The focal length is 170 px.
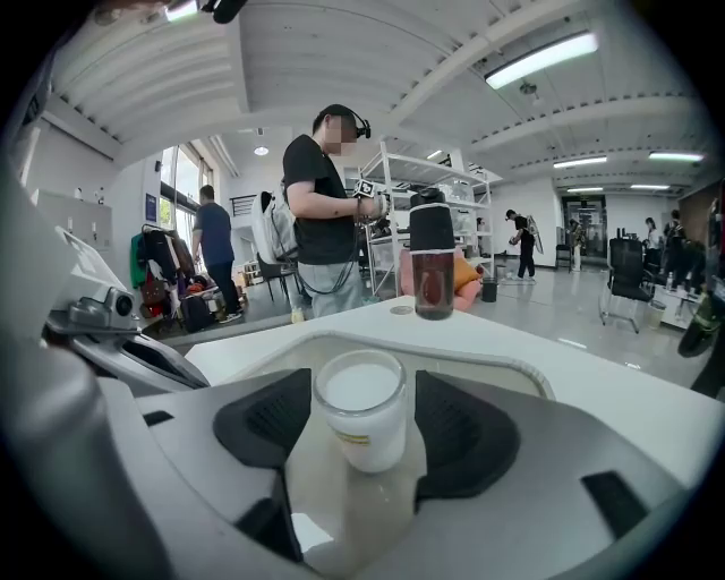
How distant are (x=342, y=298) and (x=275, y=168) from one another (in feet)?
25.368

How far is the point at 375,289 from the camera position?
7.346 ft

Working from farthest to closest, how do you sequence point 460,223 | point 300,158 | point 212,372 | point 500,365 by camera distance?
point 460,223 → point 300,158 → point 212,372 → point 500,365

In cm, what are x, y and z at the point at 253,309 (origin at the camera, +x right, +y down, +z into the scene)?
(-163.5, 32.5, 231.7)

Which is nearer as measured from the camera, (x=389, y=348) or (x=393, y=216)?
(x=389, y=348)

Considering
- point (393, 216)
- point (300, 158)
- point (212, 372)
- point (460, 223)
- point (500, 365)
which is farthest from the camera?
point (460, 223)

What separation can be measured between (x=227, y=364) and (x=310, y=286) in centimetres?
51.8

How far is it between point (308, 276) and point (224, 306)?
2214 mm

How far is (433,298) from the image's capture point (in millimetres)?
328

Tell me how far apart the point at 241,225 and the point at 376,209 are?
7.555 m

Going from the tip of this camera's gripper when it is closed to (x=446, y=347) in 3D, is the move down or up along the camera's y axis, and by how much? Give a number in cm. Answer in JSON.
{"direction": "down", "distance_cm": 3.7}

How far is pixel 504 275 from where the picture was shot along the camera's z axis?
3415 millimetres

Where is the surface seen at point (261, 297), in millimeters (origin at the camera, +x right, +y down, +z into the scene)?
(-1946, 177, 3029)

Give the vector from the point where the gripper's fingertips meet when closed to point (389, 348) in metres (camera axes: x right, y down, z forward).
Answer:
(0.049, 0.041, 0.152)

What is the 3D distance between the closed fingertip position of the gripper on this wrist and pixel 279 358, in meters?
0.207

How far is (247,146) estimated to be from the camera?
447.5 centimetres

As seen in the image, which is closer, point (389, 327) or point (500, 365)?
point (500, 365)

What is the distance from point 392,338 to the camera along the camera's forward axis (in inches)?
11.48

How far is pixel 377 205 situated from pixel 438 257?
1.616ft

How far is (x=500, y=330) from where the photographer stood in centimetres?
25.2

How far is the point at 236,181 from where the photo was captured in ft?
17.596

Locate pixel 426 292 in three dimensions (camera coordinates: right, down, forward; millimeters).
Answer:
(131, 9, 335)

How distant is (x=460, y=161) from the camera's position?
2.504 meters

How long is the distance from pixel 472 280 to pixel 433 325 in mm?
1183

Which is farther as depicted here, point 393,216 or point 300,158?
point 393,216

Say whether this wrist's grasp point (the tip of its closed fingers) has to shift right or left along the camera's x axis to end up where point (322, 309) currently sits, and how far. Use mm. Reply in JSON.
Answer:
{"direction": "left", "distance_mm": 174}

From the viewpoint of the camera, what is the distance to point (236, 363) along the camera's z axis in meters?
0.252
